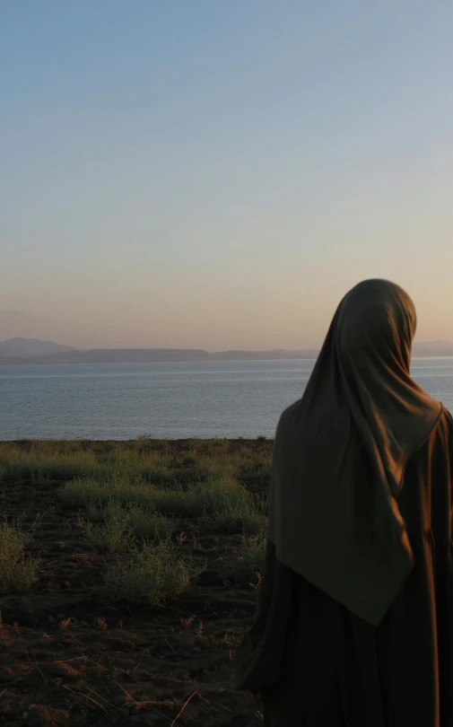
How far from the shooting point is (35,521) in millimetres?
8016

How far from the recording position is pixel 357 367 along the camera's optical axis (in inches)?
67.9

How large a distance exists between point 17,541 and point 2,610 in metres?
1.15

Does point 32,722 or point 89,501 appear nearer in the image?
point 32,722

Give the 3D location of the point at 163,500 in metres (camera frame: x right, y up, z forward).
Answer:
(-0.87, -1.89, 9.14)

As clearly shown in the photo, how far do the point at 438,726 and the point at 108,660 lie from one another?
2.95m

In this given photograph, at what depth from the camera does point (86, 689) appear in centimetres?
382

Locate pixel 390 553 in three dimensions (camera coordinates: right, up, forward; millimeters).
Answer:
(420, -485, 1688)

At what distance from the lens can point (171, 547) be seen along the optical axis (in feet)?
22.1

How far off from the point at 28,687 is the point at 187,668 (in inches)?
37.9

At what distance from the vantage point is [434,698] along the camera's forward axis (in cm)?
174

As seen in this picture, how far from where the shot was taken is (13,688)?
3.83 metres

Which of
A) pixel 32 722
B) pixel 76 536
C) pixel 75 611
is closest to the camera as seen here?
pixel 32 722

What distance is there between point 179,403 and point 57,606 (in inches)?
2112

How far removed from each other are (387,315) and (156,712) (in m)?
2.88

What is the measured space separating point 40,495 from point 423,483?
931 centimetres

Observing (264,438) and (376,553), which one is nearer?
(376,553)

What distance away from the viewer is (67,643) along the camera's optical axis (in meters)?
4.55

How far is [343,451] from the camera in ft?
5.59

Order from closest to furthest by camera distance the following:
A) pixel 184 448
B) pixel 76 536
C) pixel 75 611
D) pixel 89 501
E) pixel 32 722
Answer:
pixel 32 722, pixel 75 611, pixel 76 536, pixel 89 501, pixel 184 448

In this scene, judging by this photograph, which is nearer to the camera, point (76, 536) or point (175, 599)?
point (175, 599)

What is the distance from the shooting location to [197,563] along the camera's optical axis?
650 centimetres

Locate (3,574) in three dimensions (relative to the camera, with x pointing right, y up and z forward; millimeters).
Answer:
(-1934, -1829, 5715)
